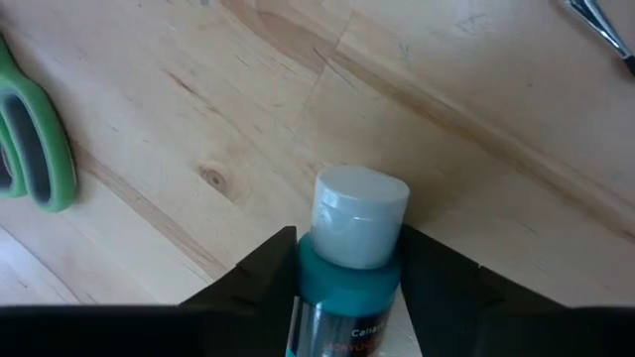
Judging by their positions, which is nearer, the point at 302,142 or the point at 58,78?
the point at 302,142

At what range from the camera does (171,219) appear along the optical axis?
0.512ft

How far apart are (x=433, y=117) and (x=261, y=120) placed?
6.1 cm

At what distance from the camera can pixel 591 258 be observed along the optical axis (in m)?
0.092

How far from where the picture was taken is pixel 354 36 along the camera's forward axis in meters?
0.100

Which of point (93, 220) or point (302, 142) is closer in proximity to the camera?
point (302, 142)

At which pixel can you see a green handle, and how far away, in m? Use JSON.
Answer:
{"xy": [35, 149], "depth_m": 0.171}

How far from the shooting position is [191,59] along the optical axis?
126 mm

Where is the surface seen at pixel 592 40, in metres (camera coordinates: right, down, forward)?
(0.068, -0.035, 0.079)

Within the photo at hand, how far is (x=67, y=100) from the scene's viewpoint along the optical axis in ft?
0.528

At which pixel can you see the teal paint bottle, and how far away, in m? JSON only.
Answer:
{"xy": [349, 268], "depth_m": 0.089}

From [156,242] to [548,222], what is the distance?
169 mm

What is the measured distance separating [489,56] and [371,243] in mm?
61

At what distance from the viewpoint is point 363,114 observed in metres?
0.106

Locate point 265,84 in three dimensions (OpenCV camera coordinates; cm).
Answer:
(-2.0, -3.5, 11.6)

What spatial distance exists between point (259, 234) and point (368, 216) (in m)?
0.067

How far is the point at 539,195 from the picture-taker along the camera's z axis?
0.093 meters

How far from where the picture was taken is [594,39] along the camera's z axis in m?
0.079

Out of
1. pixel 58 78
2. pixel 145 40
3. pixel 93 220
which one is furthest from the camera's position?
pixel 93 220
